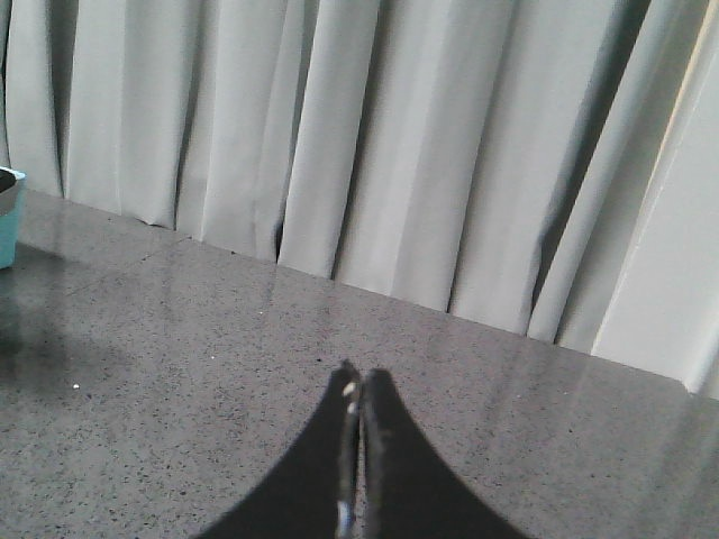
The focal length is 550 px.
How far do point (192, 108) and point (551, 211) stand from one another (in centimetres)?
49.5

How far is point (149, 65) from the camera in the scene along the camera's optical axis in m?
0.728

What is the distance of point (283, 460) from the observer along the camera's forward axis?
80mm

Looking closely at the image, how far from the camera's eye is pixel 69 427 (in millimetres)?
402

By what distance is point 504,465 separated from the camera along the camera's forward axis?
0.465 m

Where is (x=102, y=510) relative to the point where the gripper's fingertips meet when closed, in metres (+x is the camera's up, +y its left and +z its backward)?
(-0.124, 0.162, -0.226)

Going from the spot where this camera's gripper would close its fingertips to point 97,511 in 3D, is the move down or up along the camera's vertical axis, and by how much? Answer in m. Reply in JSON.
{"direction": "down", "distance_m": 0.124}

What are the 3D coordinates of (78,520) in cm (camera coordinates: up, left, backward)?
(-15.7, 17.1, -33.2)

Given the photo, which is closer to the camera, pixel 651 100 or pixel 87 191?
pixel 651 100

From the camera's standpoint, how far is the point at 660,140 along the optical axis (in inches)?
25.05

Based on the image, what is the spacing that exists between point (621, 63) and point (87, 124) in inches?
27.42

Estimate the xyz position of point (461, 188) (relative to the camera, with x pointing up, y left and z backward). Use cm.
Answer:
(8.7, -12.2, -68.7)

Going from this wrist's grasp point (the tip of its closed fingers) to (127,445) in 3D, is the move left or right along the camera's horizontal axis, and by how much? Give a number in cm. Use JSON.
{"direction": "left", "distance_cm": 17.0}

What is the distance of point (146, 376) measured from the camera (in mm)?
476

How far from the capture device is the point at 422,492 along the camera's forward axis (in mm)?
70

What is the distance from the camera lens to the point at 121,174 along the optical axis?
78.5 centimetres

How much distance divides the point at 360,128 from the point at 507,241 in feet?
0.779

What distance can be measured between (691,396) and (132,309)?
642 mm

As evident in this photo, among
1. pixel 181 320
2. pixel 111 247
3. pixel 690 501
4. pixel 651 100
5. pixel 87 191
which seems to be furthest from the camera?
pixel 87 191

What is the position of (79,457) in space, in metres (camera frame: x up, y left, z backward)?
(-0.136, 0.194, -0.378)

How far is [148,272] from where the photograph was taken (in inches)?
26.02

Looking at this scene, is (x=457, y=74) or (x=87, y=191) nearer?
(x=457, y=74)

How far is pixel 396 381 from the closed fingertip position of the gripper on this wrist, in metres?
0.447

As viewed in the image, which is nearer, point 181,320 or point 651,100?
point 181,320

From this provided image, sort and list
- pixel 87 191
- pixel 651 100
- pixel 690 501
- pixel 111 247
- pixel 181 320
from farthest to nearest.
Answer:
pixel 87 191 → pixel 111 247 → pixel 651 100 → pixel 181 320 → pixel 690 501

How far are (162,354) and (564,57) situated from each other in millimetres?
530

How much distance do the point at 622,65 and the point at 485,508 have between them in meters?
0.668
